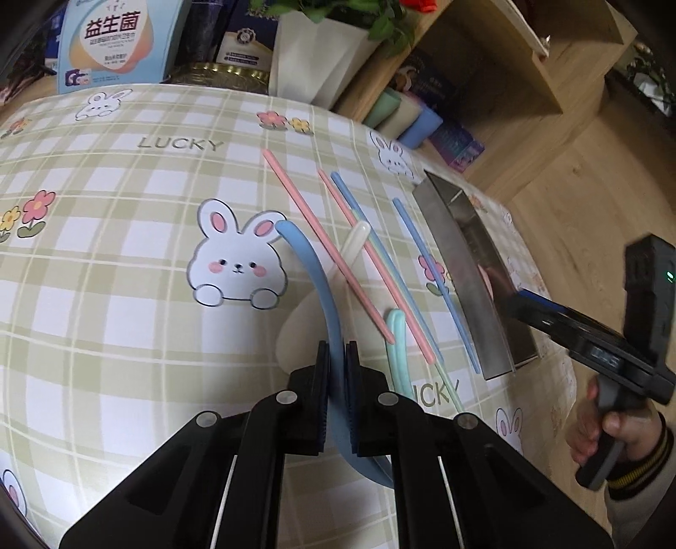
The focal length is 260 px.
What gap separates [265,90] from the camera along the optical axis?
0.389 metres

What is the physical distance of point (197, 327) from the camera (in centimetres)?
13.8

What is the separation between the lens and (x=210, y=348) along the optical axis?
0.445 feet

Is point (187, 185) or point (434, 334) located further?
point (434, 334)

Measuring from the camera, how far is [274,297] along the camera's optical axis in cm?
17.2

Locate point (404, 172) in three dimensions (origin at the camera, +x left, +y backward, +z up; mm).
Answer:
(-108, -377, 172)

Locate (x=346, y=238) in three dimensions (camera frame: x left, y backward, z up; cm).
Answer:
(-1.0, -23.3, 3.8)

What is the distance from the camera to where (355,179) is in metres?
0.295

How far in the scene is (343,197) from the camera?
0.869ft

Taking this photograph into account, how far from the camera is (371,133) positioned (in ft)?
1.221

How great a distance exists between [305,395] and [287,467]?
3.14 inches

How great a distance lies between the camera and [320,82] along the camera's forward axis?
0.317m

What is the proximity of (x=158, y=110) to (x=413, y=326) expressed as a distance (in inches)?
14.73

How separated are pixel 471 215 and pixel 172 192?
1.246 feet

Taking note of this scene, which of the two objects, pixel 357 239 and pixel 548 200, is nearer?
pixel 357 239

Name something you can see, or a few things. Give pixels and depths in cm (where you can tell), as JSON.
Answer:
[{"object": "metal tray", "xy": [460, 270], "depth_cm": 27.2}, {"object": "white flower pot", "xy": [317, 55]}, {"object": "cream spoon", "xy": [355, 243], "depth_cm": 22.8}, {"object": "blue spoon", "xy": [318, 271]}, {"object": "light blue box", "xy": [118, 38]}, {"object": "wooden shelf", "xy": [507, 55]}]

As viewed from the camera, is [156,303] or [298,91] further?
[298,91]

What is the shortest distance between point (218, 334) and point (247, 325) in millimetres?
19
